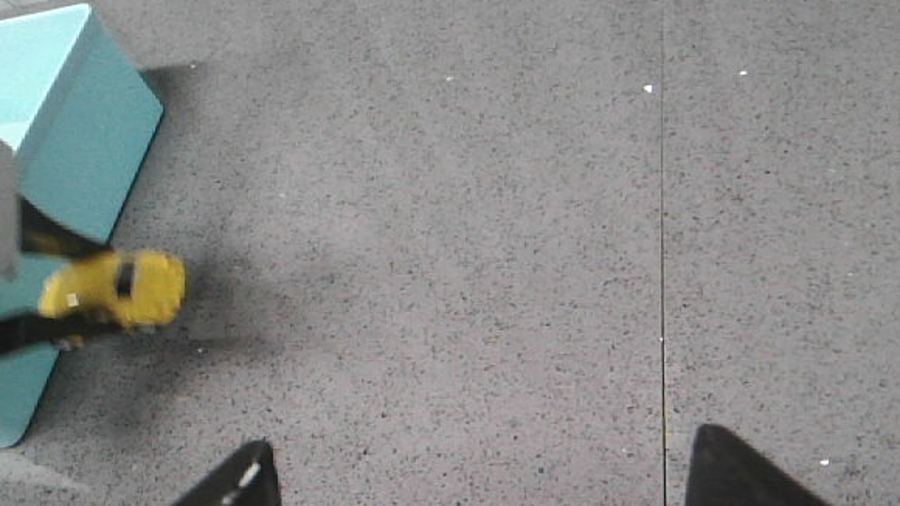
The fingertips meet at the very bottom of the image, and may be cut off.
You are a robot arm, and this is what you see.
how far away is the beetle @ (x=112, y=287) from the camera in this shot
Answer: It's about 44.7 cm away.
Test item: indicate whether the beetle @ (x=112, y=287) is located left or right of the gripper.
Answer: Hmm, left.
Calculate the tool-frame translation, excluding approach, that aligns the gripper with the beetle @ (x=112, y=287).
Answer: Move the gripper 21.9 cm to the left and 8.9 cm down.
